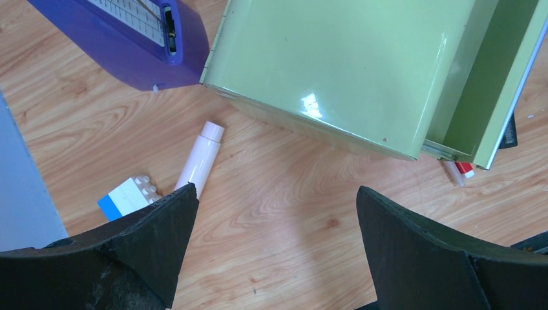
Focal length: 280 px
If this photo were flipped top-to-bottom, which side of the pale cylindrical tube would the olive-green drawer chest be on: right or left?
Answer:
right
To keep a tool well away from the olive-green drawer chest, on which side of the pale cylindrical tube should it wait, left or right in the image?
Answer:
left
